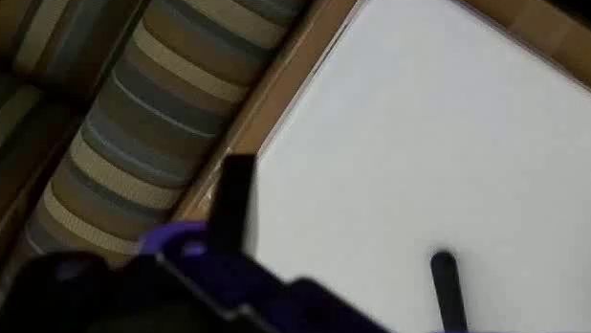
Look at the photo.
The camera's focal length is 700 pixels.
I want the one farther from the camera, the spot at (x=374, y=23) or the spot at (x=215, y=108). Answer in a sentence.
Of the pair the spot at (x=374, y=23) and the spot at (x=215, y=108), the one farther out is the spot at (x=215, y=108).
Along the viewing direction, how far away is the spoon @ (x=448, y=292)? Answer in a sentence.
The image puts the spoon @ (x=448, y=292) at a depth of 26.5 inches.
How far does the table @ (x=475, y=91) lie from the point of view of this shot? Answer in a sentence.
Along the camera's viewing axis, the table @ (x=475, y=91) is 24.1 inches out.
What's the camera's distance to the spot at (x=412, y=285)? Answer in a sentence.
From the look of it, the spot at (x=412, y=285) is 27.3 inches from the camera.
Checking: how far is the spot at (x=404, y=146) from my camera right now? Answer in a sentence.
The spot at (x=404, y=146) appears at a camera distance of 25.1 inches.
Please tell me the depth of the spot at (x=371, y=105) as seen from the camera. Answer in a sentence.
The distance from the camera to the spot at (x=371, y=105) is 24.6 inches.
If I'm looking through this camera, how far away is the spot at (x=193, y=97)? Answer in a sentence.
From the viewpoint of this photo, the spot at (x=193, y=97) is 27.5 inches away.
Estimate depth: the spot at (x=214, y=9). Answer in a sentence.
The camera is separated from the spot at (x=214, y=9) by 26.1 inches.
